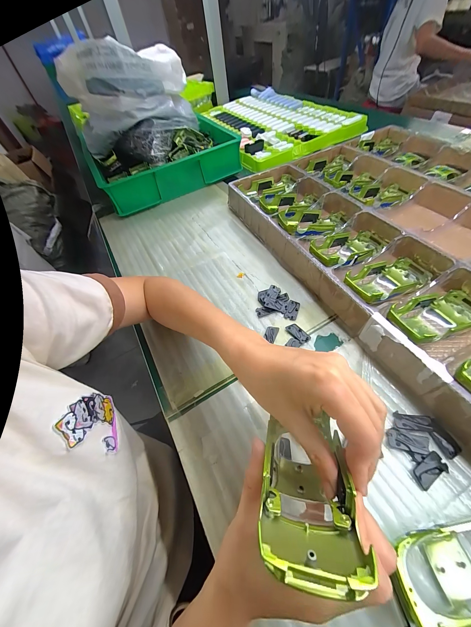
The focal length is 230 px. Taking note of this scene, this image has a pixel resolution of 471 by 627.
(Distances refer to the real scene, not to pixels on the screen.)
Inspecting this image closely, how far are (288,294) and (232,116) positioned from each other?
91.3cm

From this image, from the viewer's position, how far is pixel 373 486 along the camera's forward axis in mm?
213

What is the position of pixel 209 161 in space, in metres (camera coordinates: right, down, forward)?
(-0.064, -0.376, 0.564)

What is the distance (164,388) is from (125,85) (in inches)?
27.37

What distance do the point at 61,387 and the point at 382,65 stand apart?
7.822 feet

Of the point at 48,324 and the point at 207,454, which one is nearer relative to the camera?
the point at 48,324

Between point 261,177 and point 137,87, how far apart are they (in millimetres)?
372

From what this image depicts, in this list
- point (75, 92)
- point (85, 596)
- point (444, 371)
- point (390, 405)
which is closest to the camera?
point (85, 596)

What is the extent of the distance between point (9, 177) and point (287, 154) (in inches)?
75.72

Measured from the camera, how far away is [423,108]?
1247 mm

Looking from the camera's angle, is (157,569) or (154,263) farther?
(154,263)

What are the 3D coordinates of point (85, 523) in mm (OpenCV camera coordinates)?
(-114, 160, 174)

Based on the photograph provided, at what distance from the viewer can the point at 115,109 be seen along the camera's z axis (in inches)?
22.23

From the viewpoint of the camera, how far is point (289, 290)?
367mm

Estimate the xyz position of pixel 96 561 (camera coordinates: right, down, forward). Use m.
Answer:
(-0.103, 0.184, 0.170)

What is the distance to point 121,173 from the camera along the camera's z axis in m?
0.611

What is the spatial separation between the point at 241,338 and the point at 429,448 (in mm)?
214

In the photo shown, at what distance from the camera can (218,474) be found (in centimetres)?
23.6

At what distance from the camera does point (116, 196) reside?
53.5cm

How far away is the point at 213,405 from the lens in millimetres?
280

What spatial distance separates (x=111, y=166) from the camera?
66.0 cm

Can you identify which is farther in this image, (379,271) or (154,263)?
(154,263)

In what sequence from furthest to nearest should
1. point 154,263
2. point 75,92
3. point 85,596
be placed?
point 75,92
point 154,263
point 85,596
